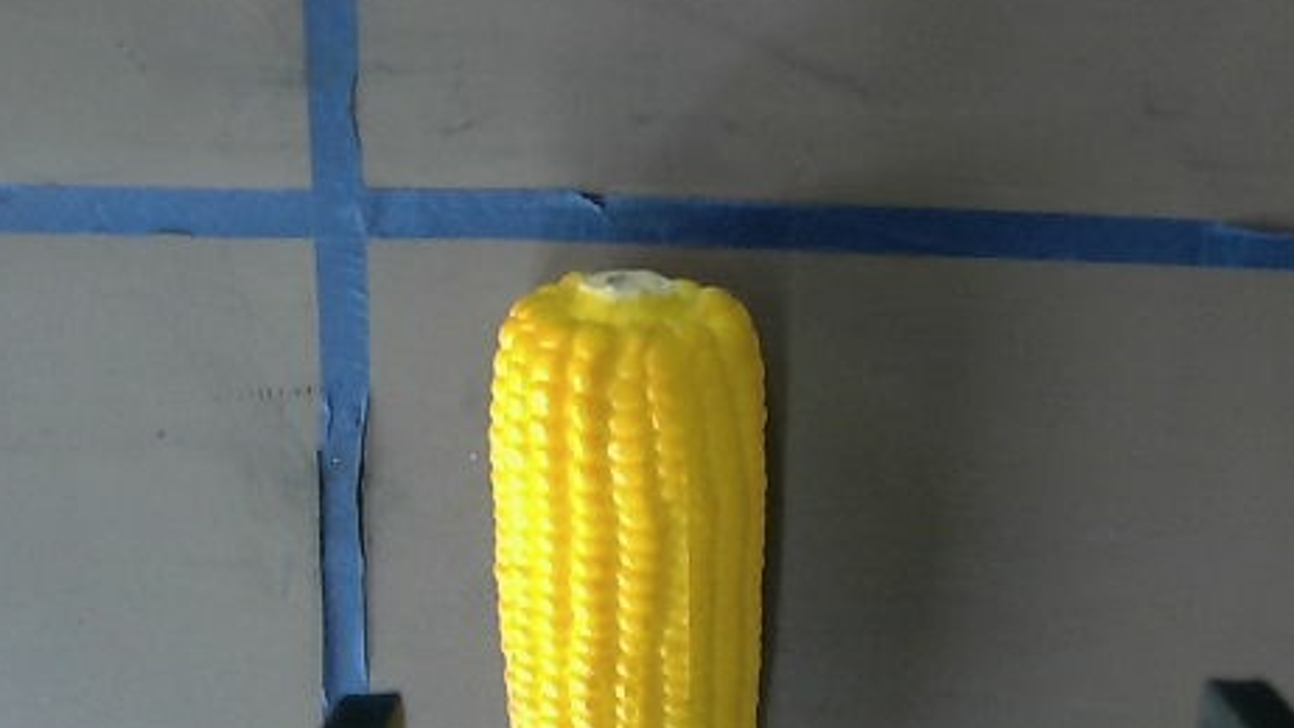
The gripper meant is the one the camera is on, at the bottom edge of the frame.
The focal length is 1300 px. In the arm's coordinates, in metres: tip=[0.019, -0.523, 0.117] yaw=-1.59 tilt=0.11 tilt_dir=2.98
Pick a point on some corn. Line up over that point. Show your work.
Corn: at (631, 373)
Spot straight below the gripper: (765, 471)
Gap right in the picture ~ -0.024 m
Gap up in the picture ~ 0.023 m
Picture right, in the arm's axes = (cos(yaw), sin(yaw)) = (cos(-1.59), sin(-1.59)) = (-0.019, -1.000)
Picture up, in the arm's axes = (-sin(yaw), cos(yaw)) = (1.000, -0.019)
Move = gap right * picture right + gap up * picture up = -0.024 * (-0.019, -1.000) + 0.023 * (1.000, -0.019) = (0.023, 0.024) m
Goal = tip + move = (0.019, -0.523) + (0.023, 0.024) = (0.042, -0.499) m
Length of the move = sqrt(0.023**2 + 0.024**2) = 0.033 m
Lined up before the move (within 0.02 m)? 0.033 >= 0.02, so no
